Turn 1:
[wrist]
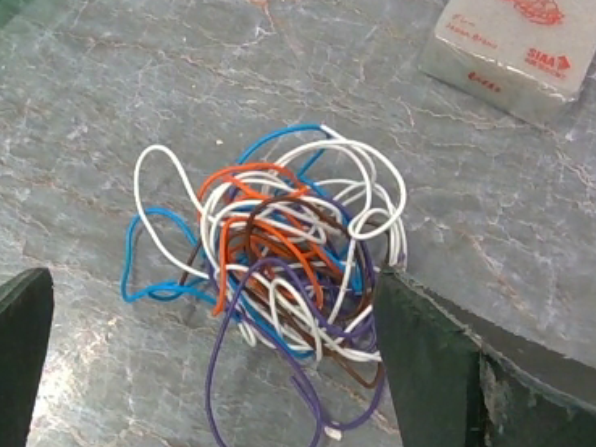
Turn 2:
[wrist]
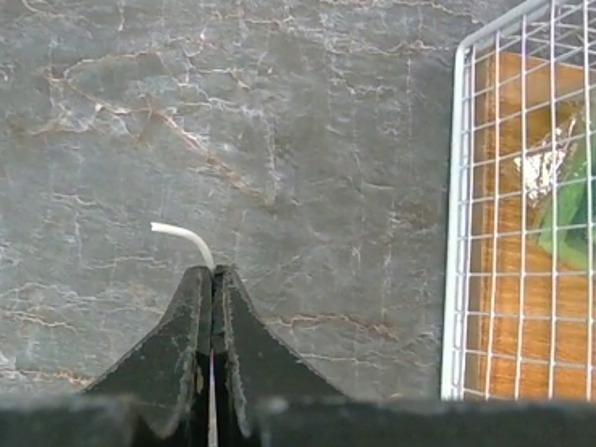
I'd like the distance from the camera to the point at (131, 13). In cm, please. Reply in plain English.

In camera coordinates, the point at (131, 13) has a depth of 20.1 cm.

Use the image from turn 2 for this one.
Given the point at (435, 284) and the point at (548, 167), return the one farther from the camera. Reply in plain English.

Of the point at (435, 284) and the point at (548, 167), the one with the larger depth is the point at (435, 284).

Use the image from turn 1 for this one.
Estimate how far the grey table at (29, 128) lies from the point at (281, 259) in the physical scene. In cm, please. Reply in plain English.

A straight line from the point at (281, 259) to the grey table at (29, 128) would be 13.9 cm long.

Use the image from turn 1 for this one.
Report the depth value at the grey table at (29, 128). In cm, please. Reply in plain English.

The grey table at (29, 128) has a depth from the camera of 28.4 cm.

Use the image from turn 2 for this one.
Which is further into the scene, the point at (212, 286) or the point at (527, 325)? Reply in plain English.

Of the pair the point at (212, 286) and the point at (527, 325), the one farther out is the point at (527, 325).

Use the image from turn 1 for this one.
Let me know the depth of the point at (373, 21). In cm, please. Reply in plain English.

The point at (373, 21) sits 32.9 cm from the camera.

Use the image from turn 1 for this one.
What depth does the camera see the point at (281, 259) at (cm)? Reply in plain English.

The distance between the camera and the point at (281, 259) comes out to 24.4 cm.

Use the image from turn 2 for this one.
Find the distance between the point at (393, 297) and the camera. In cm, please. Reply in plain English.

From the look of it, the point at (393, 297) is 22.6 cm from the camera.

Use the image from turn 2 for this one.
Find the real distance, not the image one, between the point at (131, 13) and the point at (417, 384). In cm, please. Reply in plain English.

The point at (131, 13) and the point at (417, 384) sit about 15.9 cm from each other.

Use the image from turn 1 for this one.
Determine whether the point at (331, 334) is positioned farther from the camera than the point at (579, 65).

No

